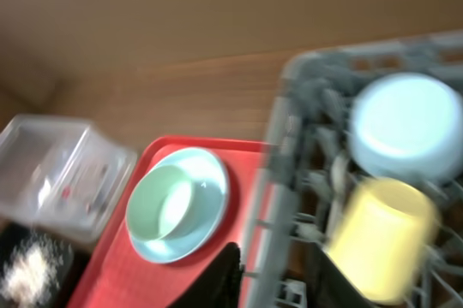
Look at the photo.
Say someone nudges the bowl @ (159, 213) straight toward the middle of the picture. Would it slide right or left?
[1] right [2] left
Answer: 1
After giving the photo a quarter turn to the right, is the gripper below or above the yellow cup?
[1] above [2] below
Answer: 1
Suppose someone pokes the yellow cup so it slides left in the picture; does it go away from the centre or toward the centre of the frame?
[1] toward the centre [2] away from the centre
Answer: 1
